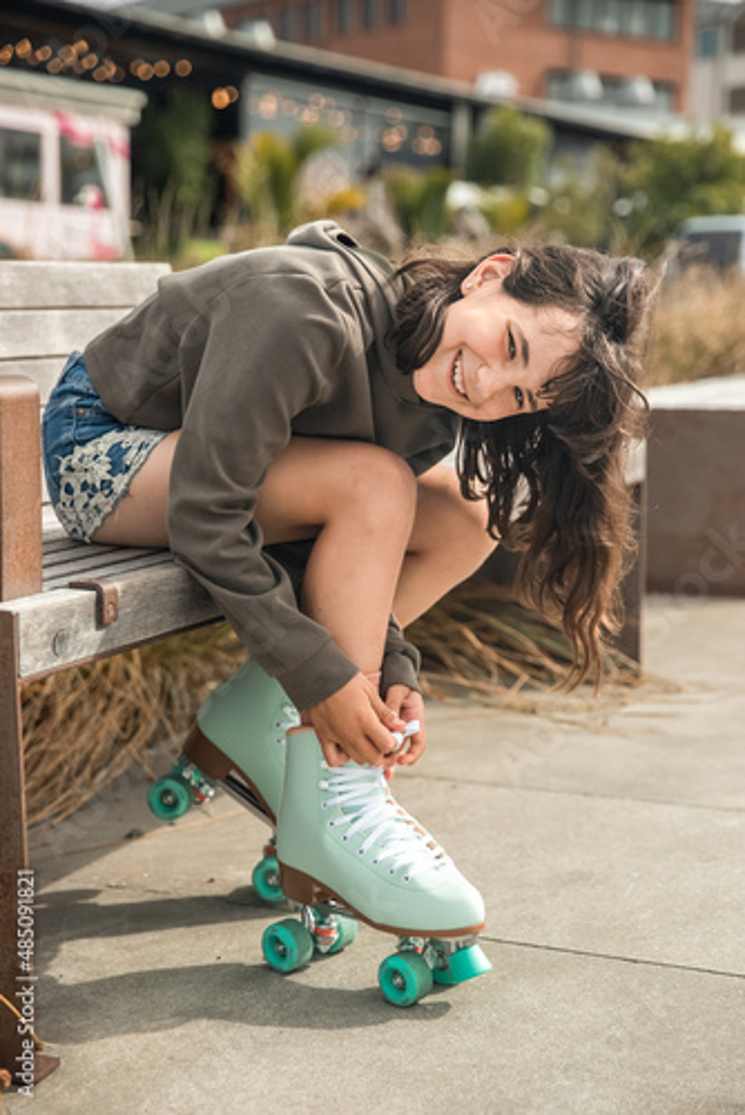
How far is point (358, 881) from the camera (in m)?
1.654
